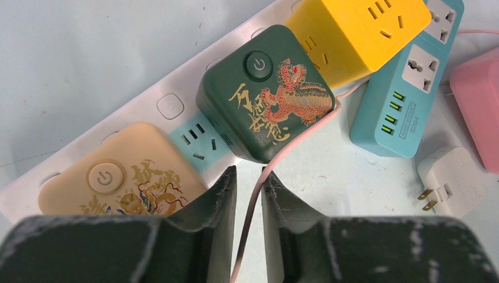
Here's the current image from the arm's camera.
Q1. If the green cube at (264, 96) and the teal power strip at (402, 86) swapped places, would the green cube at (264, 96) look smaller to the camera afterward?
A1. yes

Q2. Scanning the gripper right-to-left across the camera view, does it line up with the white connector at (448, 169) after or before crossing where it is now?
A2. before

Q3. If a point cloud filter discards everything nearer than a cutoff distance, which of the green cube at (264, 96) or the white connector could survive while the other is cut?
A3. the white connector

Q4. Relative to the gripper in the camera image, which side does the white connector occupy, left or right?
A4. right

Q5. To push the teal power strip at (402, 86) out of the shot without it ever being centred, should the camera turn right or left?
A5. left

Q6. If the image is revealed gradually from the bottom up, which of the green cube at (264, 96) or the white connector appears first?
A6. the white connector

